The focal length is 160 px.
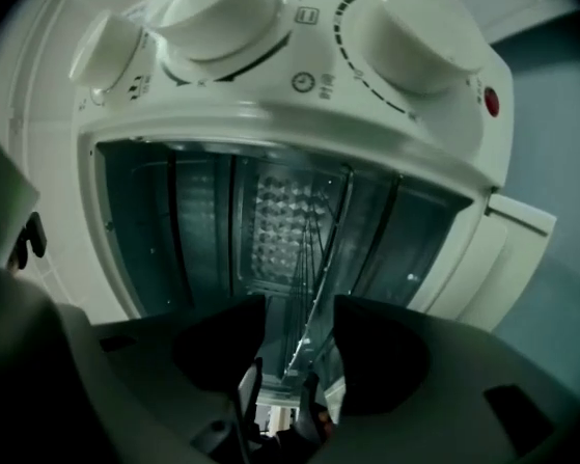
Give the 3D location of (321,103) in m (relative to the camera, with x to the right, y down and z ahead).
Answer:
(0.008, -0.035, 0.034)

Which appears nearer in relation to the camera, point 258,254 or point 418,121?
point 418,121

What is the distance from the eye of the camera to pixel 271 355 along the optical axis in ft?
0.80

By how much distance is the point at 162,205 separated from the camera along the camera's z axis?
0.395 feet

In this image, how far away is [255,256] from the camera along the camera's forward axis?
14.25 inches

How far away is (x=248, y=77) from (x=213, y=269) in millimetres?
323

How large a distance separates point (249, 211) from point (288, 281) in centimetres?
20.0

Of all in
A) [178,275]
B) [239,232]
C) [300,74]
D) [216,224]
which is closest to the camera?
[300,74]

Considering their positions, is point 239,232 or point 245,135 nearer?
point 245,135

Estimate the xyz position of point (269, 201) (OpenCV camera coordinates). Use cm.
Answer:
(-4.1, -5.9, 30.3)

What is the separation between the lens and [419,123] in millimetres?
32

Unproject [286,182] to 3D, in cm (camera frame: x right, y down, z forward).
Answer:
(-0.6, -9.4, 28.4)

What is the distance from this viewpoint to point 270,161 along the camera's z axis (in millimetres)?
265

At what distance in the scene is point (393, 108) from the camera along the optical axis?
3.1cm

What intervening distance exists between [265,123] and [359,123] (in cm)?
2.8

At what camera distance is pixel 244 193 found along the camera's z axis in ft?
0.96

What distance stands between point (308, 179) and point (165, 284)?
269 millimetres

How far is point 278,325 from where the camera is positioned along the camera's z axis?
12.05 inches

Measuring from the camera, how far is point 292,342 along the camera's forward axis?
276 mm

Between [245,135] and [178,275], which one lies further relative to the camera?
[178,275]

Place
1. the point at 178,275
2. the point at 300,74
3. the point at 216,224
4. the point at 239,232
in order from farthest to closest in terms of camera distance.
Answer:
the point at 239,232 > the point at 216,224 > the point at 178,275 > the point at 300,74

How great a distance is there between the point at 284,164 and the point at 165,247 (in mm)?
224

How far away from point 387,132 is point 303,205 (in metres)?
0.27
